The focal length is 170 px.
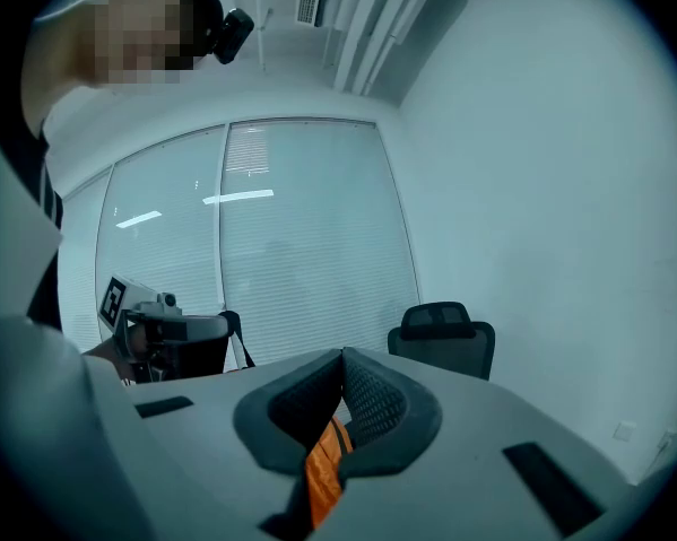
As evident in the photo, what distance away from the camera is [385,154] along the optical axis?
1.066m

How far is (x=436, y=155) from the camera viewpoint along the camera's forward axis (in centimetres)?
92.0

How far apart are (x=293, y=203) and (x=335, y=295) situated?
56.1 cm

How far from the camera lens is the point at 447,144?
2.686 feet

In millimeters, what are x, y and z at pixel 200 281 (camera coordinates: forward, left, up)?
(776, 732, -66)

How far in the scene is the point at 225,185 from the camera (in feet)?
2.775

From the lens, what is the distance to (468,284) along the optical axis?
0.861 m

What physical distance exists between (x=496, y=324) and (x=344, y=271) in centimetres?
89.8

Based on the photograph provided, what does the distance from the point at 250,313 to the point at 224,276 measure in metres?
0.238

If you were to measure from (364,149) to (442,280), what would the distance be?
105.7cm

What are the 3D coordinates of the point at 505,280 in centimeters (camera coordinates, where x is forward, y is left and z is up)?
(64.1, -83.5, -6.0)

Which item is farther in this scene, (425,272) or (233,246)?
(425,272)

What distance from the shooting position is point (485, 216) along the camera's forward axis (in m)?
0.703

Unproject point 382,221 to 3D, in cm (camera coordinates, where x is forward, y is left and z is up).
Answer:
(100.5, -27.1, 29.9)

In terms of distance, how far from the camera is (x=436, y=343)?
2.409 ft

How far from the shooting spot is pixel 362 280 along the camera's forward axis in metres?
0.943

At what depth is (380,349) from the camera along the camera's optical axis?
3.016 feet

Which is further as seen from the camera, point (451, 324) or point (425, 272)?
point (425, 272)

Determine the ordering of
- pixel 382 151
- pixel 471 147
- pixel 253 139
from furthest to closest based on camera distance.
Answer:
pixel 382 151
pixel 253 139
pixel 471 147

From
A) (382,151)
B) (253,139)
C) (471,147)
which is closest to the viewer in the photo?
(471,147)

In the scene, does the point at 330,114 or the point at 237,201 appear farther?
the point at 330,114

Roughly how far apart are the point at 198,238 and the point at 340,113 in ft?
4.335

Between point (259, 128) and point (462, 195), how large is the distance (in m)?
1.407
